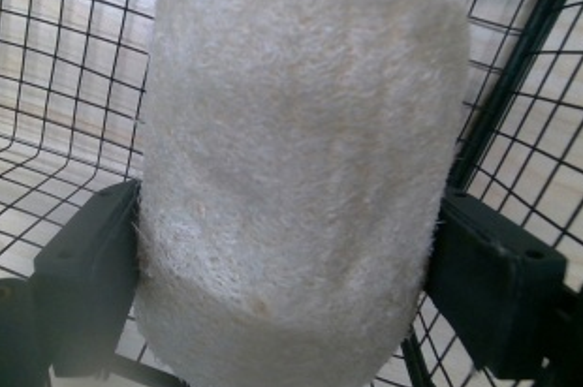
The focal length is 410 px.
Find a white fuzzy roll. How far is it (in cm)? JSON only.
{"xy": [309, 70], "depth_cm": 5.9}
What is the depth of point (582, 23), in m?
0.127
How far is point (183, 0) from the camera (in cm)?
6.3
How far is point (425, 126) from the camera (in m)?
0.066
